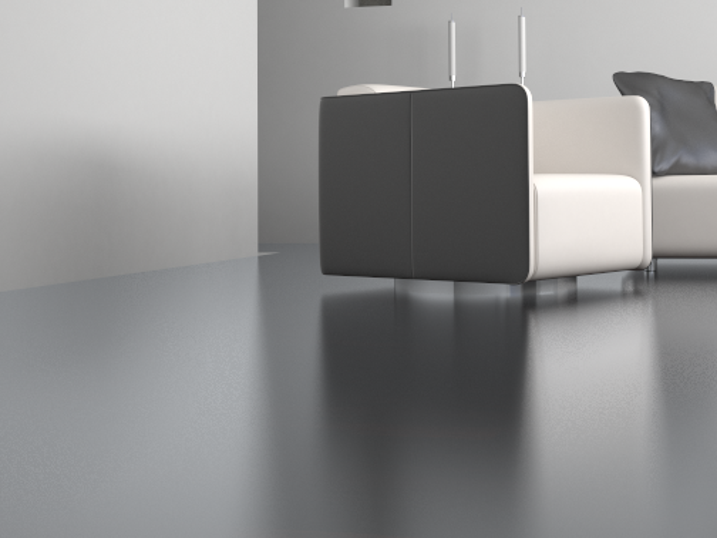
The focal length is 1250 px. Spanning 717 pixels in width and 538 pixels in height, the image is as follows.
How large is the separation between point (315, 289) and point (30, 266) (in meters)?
1.06

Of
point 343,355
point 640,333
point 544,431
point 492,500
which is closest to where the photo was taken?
point 492,500

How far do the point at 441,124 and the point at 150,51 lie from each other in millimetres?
1927

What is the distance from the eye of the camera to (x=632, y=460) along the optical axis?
62.2 inches

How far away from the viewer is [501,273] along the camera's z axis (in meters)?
3.83

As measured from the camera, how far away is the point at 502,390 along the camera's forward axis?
7.01 ft

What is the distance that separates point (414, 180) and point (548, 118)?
2.42 feet

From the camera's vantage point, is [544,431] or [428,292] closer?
[544,431]

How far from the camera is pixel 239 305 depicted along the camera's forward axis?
12.5 ft

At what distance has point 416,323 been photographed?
3201 millimetres

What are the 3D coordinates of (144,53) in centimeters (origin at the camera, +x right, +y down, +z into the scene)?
(-91, -92, 537)

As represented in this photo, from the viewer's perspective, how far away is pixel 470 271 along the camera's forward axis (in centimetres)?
391

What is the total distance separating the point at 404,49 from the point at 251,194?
5.83ft

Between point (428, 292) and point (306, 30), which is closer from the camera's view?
point (428, 292)

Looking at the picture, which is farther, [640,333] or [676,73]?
[676,73]

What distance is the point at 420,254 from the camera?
4.04m

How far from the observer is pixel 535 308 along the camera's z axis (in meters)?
3.55

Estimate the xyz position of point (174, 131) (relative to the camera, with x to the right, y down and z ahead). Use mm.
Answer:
(-819, -616, 5646)

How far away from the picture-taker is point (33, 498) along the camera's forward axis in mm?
1474

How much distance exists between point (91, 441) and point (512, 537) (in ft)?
2.43

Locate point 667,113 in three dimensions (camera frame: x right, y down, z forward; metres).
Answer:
(1.27, -0.64, 5.04)

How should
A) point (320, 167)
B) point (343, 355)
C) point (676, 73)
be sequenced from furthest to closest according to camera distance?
point (676, 73) → point (320, 167) → point (343, 355)

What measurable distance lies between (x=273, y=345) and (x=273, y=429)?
0.98m
